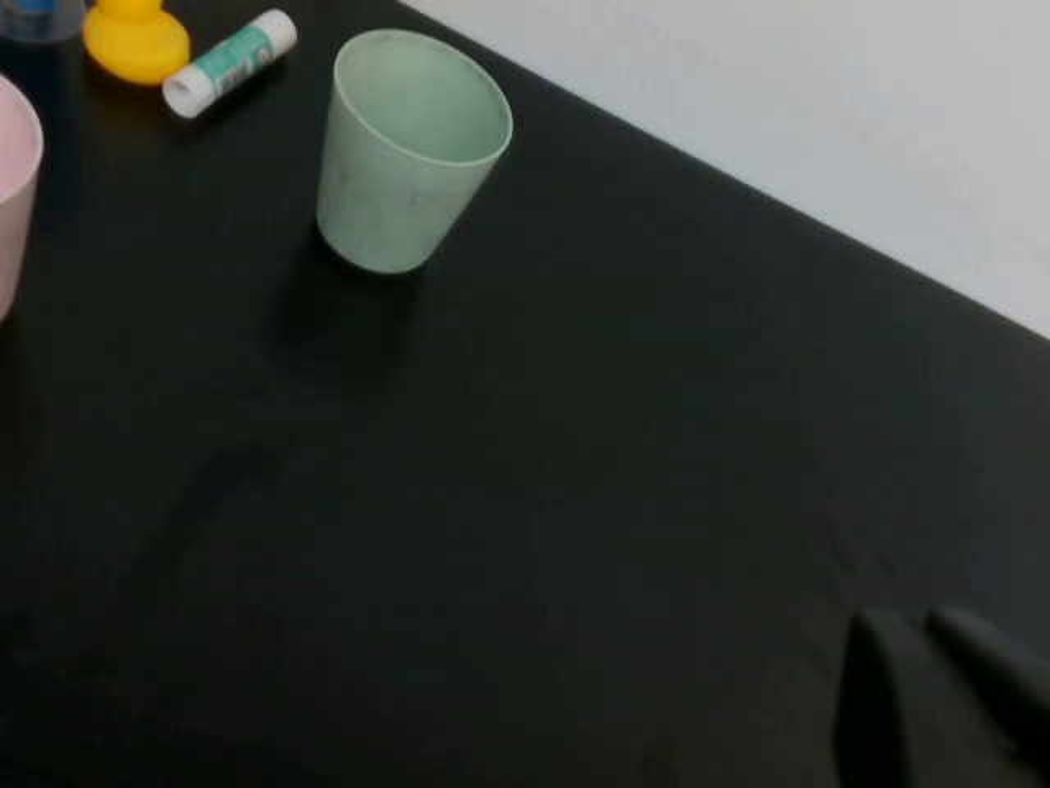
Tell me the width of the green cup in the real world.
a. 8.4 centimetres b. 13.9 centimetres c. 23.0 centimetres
a
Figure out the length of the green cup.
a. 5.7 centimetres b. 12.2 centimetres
b
